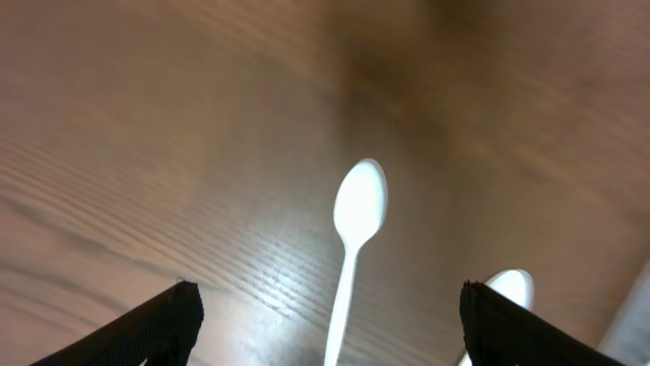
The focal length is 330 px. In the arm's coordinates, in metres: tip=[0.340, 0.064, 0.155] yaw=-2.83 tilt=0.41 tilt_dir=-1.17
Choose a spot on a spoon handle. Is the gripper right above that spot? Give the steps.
Spoon handle: pixel (343, 293)
Spot straight below the gripper: (334, 217)
Offset right in the image ~ 0.009 m
Offset up in the image ~ -0.061 m
Image right, in the arm's axes = (cos(yaw), sin(yaw)) = (cos(-2.83), sin(-2.83)) = (-0.952, -0.307)
Image up, in the arm's axes = (-sin(yaw), cos(yaw)) = (0.307, -0.952)
Move = offset right * image right + offset up * image up = 0.009 * (-0.952, -0.307) + (-0.061) * (0.307, -0.952) = (-0.027, 0.055) m
New position = tip + move = (0.340, 0.064) + (-0.027, 0.055) = (0.313, 0.119) m
Length of the move = sqrt((-0.027)**2 + 0.055**2) = 0.061 m
Lined up (within 0.02 m)? 0.061 >= 0.02, so no
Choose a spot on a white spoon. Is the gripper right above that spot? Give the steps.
White spoon: pixel (362, 197)
Spot straight below the gripper: (334, 217)
Offset right in the image ~ 0.022 m
Offset up in the image ~ 0.016 m
Image right, in the arm's axes = (cos(yaw), sin(yaw)) = (cos(-2.83), sin(-2.83)) = (-0.952, -0.307)
Image up, in the arm's axes = (-sin(yaw), cos(yaw)) = (0.307, -0.952)
Move = offset right * image right + offset up * image up = 0.022 * (-0.952, -0.307) + 0.016 * (0.307, -0.952) = (-0.016, -0.022) m
New position = tip + move = (0.340, 0.064) + (-0.016, -0.022) = (0.324, 0.042) m
Length of the move = sqrt((-0.016)**2 + (-0.022)**2) = 0.027 m
Lined up (within 0.02 m)? 0.027 >= 0.02, so no
